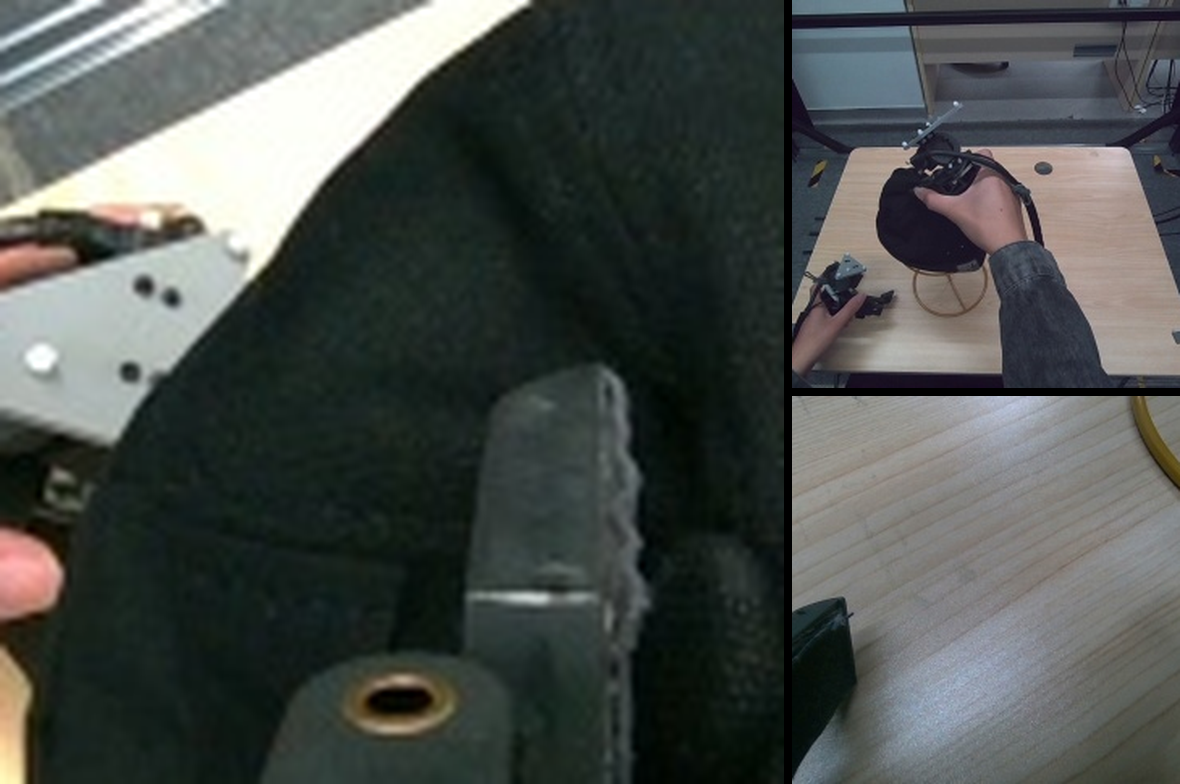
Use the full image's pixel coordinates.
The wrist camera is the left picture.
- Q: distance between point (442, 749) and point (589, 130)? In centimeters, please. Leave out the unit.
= 7.6
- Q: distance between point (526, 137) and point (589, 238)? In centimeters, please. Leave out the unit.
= 1.5
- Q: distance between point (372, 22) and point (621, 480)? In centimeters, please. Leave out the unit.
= 129.8
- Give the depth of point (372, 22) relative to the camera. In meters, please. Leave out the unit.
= 1.340
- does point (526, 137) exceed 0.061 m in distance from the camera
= yep
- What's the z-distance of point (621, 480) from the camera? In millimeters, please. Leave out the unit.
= 92
